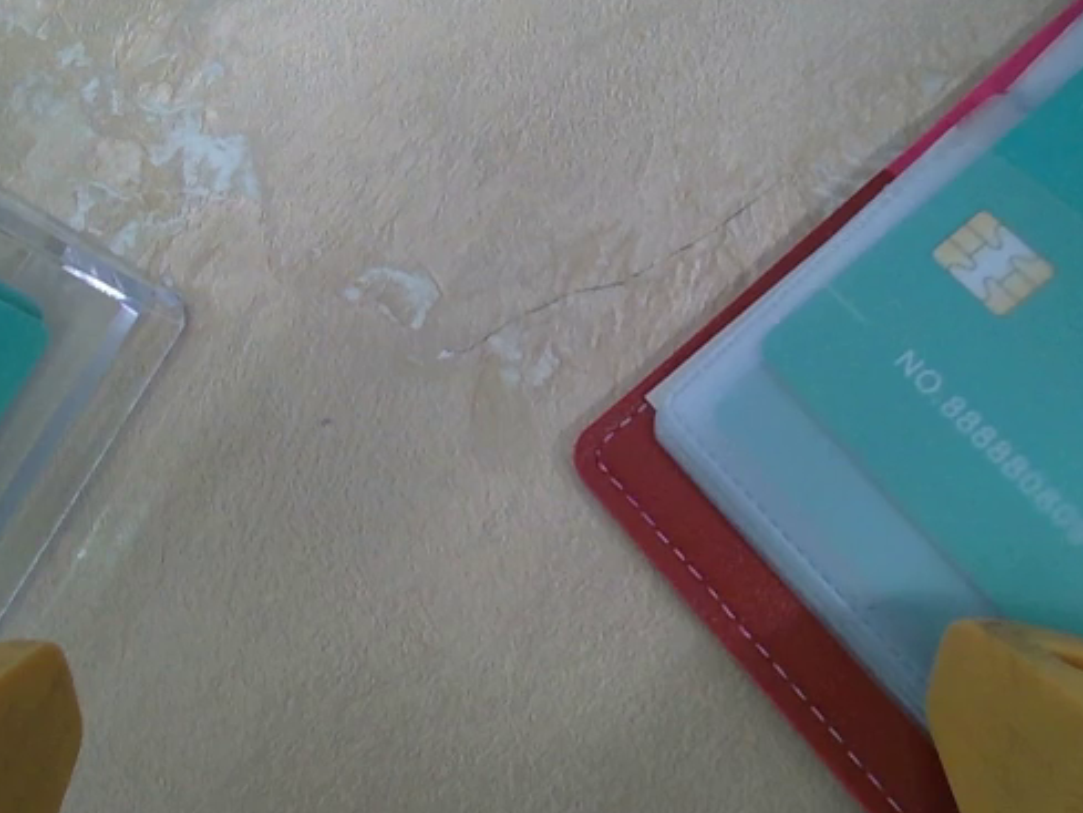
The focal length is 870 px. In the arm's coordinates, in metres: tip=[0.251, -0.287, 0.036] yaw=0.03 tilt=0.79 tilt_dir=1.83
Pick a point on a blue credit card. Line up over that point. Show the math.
Blue credit card: at (999, 359)
Spot straight below the gripper: (530, 662)
Offset right in the picture ≈ 0.058 m
Offset up in the picture ≈ 0.033 m
Picture right, in the arm's axes = (cos(yaw), sin(yaw)) = (cos(0.03), sin(0.03)) = (1.000, 0.030)
Picture up, in the arm's axes = (-sin(yaw), cos(yaw)) = (-0.030, 1.000)
Move = offset right × picture right + offset up × picture up = 0.058 × (1.000, 0.030) + 0.033 × (-0.030, 1.000) = (0.057, 0.035) m
Goal = tip + move = (0.251, -0.287) + (0.057, 0.035) = (0.308, -0.252) m
Distance to move = √(0.057² + 0.035²) = 0.067 m
Lined up before moving (within 0.02 m)? 0.067 ≥ 0.02, so no
